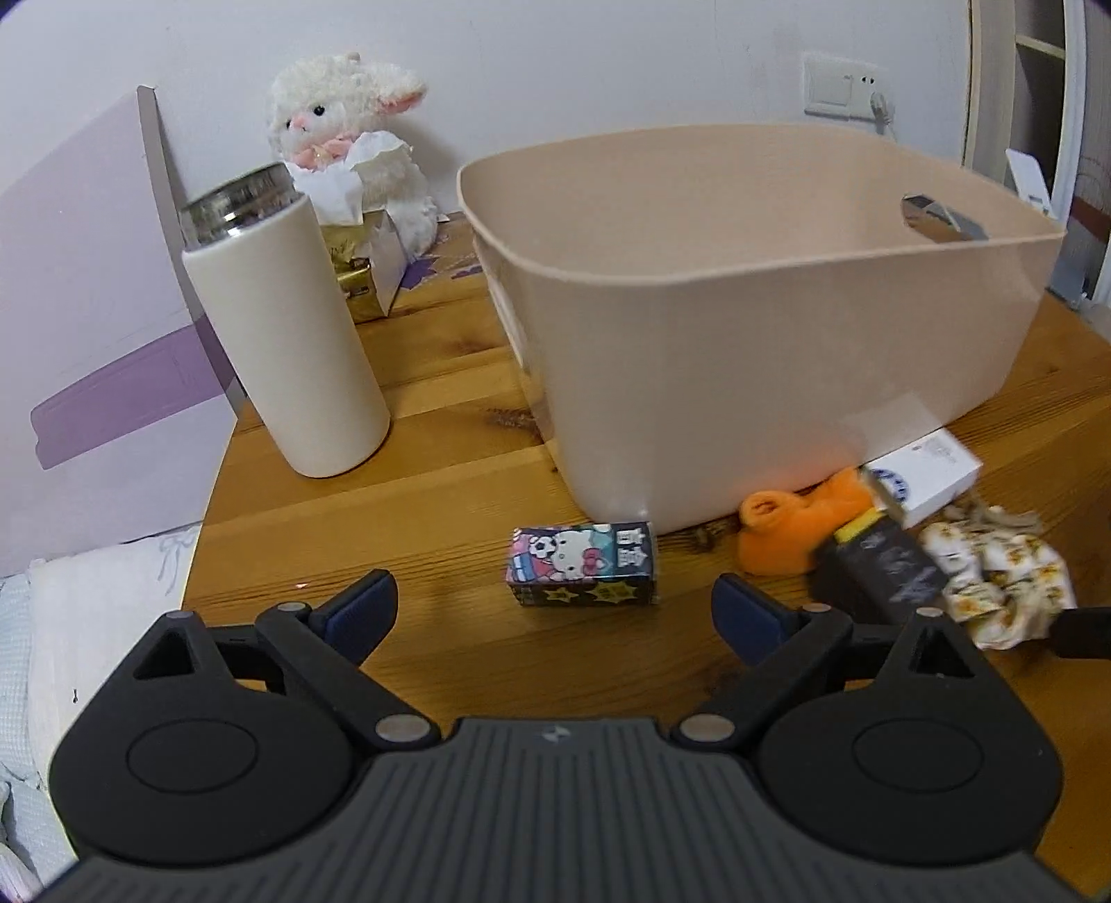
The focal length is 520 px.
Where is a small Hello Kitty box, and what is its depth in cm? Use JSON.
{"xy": [582, 564], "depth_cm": 17.0}
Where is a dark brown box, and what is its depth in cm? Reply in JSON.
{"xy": [879, 577], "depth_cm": 14.0}
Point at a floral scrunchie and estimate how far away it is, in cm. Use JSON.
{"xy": [992, 584], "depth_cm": 13.5}
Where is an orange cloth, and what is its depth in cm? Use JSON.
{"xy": [798, 521], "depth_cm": 16.9}
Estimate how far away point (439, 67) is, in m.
0.422
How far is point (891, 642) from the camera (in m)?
0.081
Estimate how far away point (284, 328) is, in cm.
19.3
